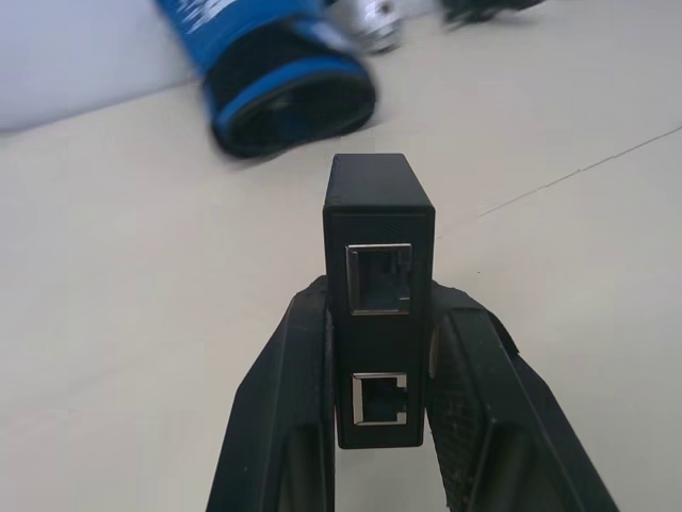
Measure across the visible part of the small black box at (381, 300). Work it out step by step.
Physical size ≈ 1.8 cm
Opposite edges: (329, 300), (428, 300)
Size in the image = 428 − 329 = 99 px
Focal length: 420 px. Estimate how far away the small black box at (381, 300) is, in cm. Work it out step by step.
Distance = focal length × physical size ÷ size in the image = 420 × 1.8 ÷ 99 = 7.6 cm
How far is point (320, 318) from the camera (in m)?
0.074
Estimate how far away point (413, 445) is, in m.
0.086
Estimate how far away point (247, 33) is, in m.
0.323
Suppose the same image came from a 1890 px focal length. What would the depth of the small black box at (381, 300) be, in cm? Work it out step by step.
Distance = focal length × physical size ÷ size in the image = 1890 × 1.8 ÷ 99 = 34.4 cm
